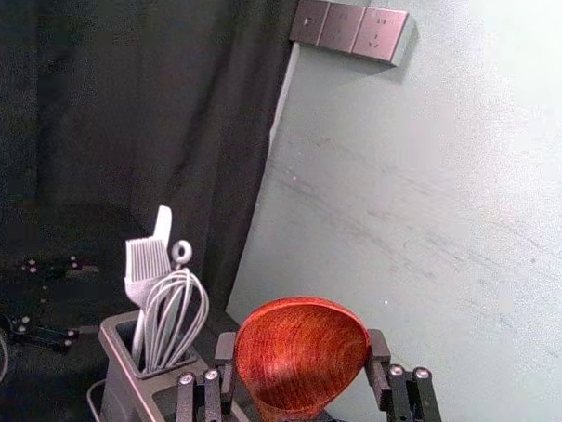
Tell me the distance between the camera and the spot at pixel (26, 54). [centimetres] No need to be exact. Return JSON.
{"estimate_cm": 60}
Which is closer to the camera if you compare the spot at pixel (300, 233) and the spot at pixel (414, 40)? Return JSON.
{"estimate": "spot at pixel (414, 40)"}
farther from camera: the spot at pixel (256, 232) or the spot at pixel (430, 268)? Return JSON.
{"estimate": "spot at pixel (256, 232)"}
